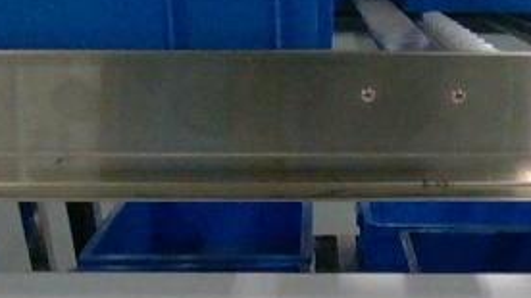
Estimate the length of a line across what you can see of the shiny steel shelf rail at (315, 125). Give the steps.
Actual size ≈ 9.8 cm
Edge pixels: (315, 52), (315, 196)
Size in pixels = 196 - 52 = 144 px
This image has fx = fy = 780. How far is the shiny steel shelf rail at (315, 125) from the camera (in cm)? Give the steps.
Distance from the camera = focal length · actual size / size in pixels = 780 · 9.8 / 144 = 53.1 cm
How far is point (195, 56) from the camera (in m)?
0.478
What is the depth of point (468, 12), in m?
0.989
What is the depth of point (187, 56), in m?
0.478
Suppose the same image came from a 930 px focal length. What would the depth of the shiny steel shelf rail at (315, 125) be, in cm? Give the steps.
Distance from the camera = focal length · actual size / size in pixels = 930 · 9.8 / 144 = 63.3 cm
